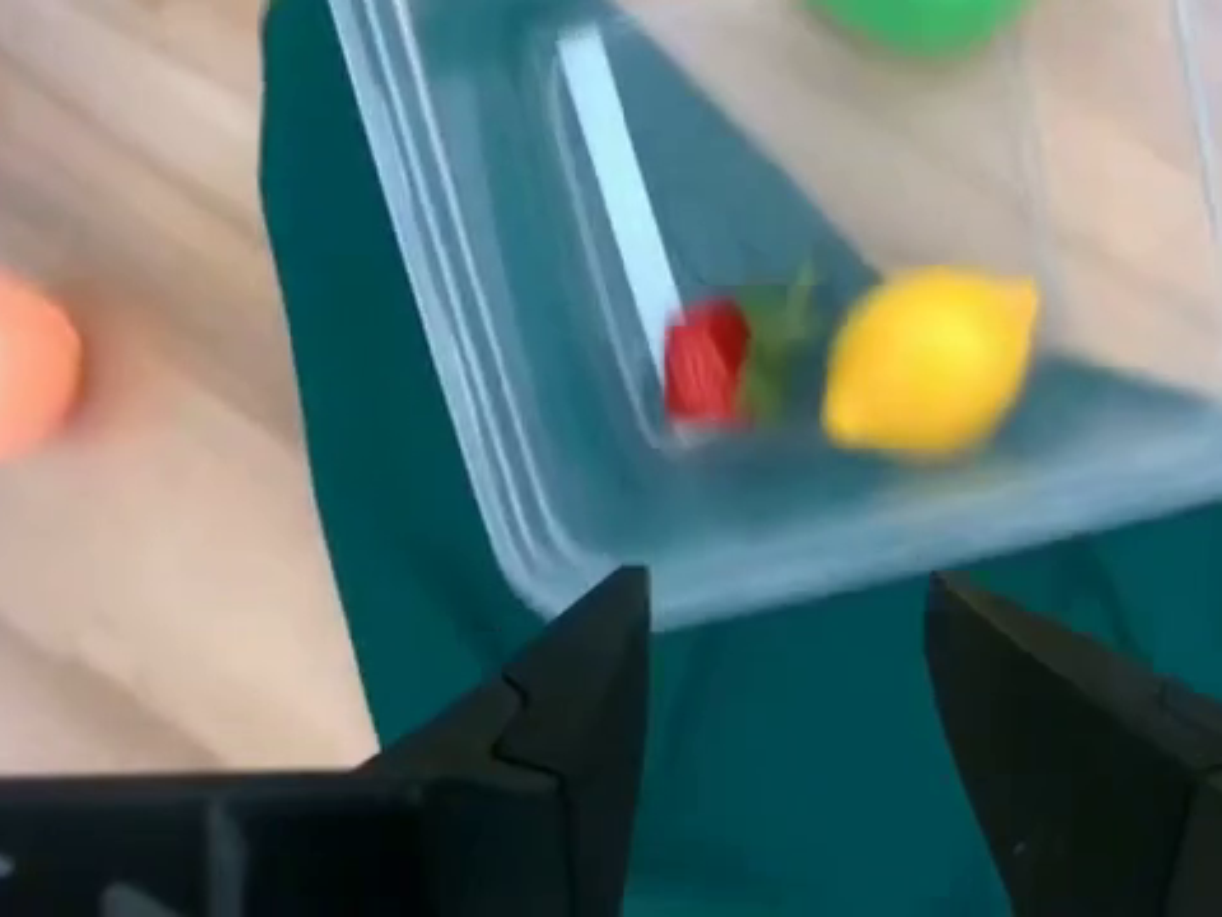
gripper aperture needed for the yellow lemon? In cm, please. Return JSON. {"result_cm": 4.3}
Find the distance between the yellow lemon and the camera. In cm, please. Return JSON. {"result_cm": 18.5}
